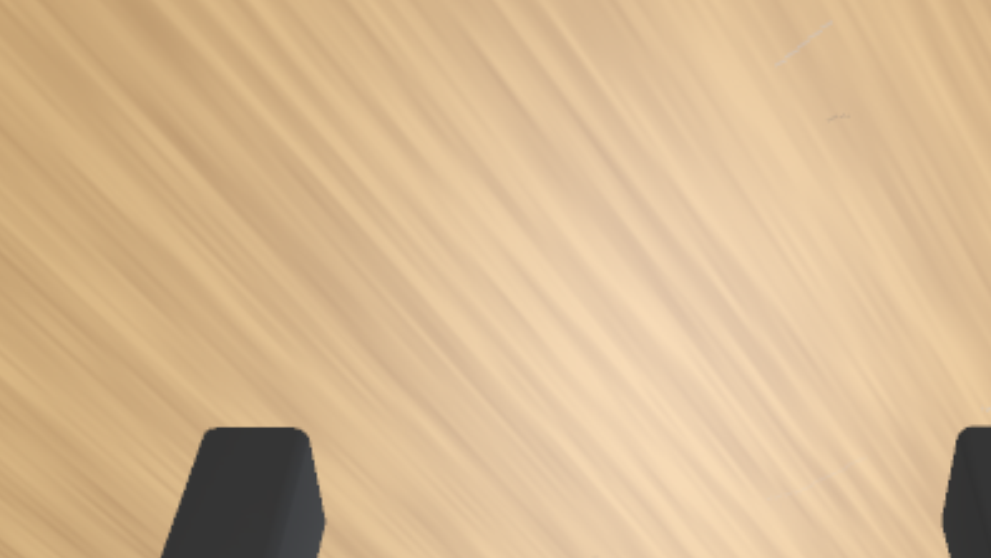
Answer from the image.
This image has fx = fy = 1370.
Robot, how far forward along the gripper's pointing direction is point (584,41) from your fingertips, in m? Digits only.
0.082
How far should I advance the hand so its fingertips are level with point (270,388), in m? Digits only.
0.077
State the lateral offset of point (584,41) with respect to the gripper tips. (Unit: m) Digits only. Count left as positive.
+0.007
